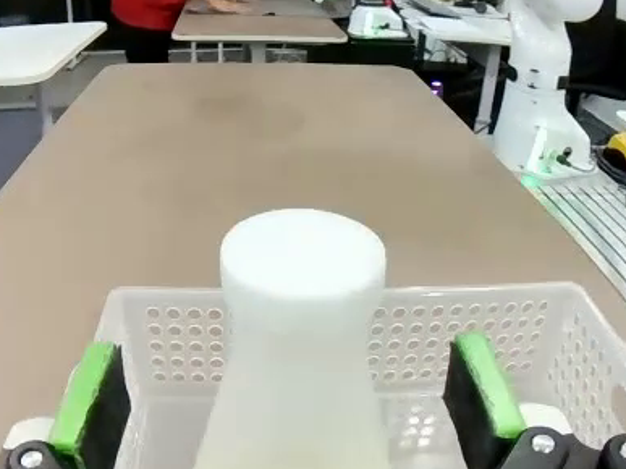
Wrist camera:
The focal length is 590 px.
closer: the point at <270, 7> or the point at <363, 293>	point at <363, 293>
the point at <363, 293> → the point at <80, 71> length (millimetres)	4444
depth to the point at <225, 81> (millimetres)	967
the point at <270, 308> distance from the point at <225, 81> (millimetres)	864
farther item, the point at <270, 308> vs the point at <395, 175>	point at <395, 175>
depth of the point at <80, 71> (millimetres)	4053
